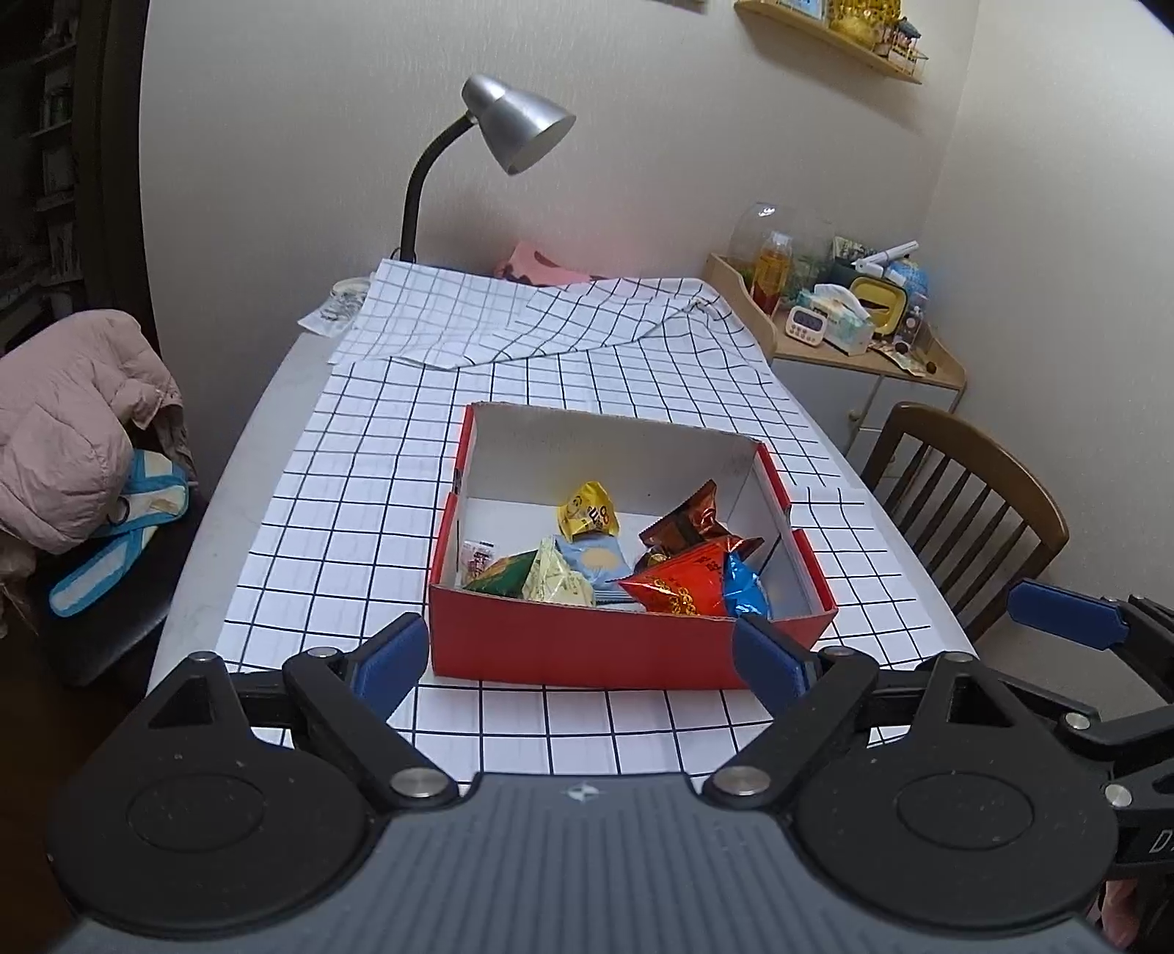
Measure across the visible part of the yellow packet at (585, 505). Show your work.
True size ≈ 4.6 cm
Edges: (583, 484), (589, 534)
Size in the image = sqrt((589 - 583)^2 + (534 - 484)^2) = 50 px
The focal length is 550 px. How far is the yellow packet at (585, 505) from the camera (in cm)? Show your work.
Depth = focal length * true size / size in the image = 550 * 4.6 / 50 = 50.6 cm
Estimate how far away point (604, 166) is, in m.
0.959
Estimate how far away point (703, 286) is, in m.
0.948
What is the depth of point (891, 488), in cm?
104.6
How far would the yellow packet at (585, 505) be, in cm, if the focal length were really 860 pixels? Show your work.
Depth = focal length * true size / size in the image = 860 * 4.6 / 50 = 79.1 cm
